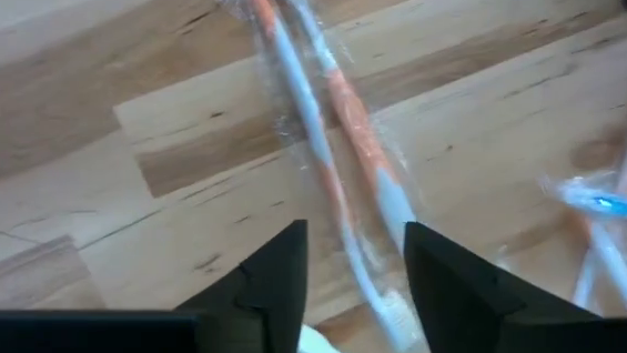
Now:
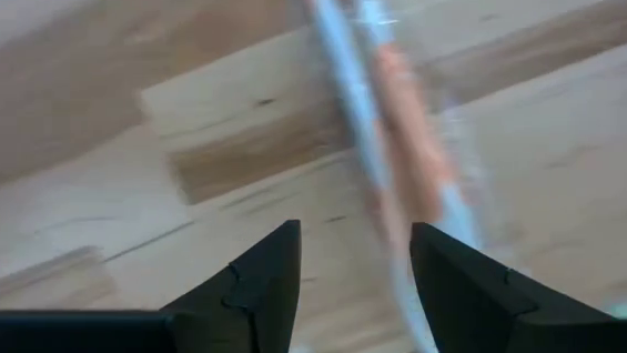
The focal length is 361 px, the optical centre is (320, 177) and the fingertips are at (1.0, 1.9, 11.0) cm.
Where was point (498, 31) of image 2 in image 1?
[410, 56]
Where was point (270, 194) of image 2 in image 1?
[225, 185]
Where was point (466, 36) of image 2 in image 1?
[385, 60]
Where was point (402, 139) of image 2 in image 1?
[349, 138]
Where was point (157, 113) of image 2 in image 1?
[126, 124]
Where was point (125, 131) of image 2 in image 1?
[99, 138]
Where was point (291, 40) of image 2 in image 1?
[248, 64]
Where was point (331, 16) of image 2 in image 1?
[286, 45]
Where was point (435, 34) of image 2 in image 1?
[362, 59]
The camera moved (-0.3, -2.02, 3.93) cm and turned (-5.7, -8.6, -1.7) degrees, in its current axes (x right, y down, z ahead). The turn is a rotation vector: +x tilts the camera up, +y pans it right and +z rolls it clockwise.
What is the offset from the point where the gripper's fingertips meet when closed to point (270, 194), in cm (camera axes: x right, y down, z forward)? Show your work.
In image 1: (225, 185)
Lens distortion: small
Without the rotation = (225, 185) rotated by (5.7, 8.6, 1.7) degrees = (281, 147)
Disparity in y = 147 - 194 = -47 px
Pixels from centre = 147 - 177 = -30 px
Depth = (focal length * move down - pixels from centre * move ahead) / disparity = (361 * (-2.02) - (-30) * 3.93) / (-47) = (-729.22 - (-117.9)) / (-47) = -611.32 / (-47) = 13.0 cm
Right of the camera = (x - centre x) * depth / focal length = (270 - 320) * 13.0 / 361 = -1.8 cm
Down from the camera = (y - centre y) * depth / focal length = (194 - 177) * 13.0 / 361 = 0.6 cm
From the fingertips = (right, down, depth) - fingertips = (-1.8, 0.6, 13.0) - (1.0, 1.9, 11.0) = (-2.8, -1.3, 2.0) cm
Between the fingers? no
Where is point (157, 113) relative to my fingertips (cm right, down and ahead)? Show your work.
In image 1: (126, 124)
Lens distortion: small
Without the rotation = (126, 124) rotated by (5.7, 8.6, 1.7) degrees = (190, 87)
Disparity in x = 190 - 157 = 33 px
Pixels from centre = 190 - 320 = -130 px
Depth = (focal length * move right - pixels from centre * move ahead) / disparity = (361 * (-0.3) - (-130) * 3.93) / 33 = (-108.3 - (-510.9)) / 33 = 402.6 / 33 = 12.2 cm
Right of the camera = (x - centre x) * depth / focal length = (157 - 320) * 12.2 / 361 = -5.5 cm
Down from the camera = (y - centre y) * depth / focal length = (113 - 177) * 12.2 / 361 = -2.2 cm
From the fingertips = (right, down, depth) - fingertips = (-5.5, -2.2, 12.2) - (1.0, 1.9, 11.0) = (-6.5, -4.1, 1.2) cm
Between the fingers? no
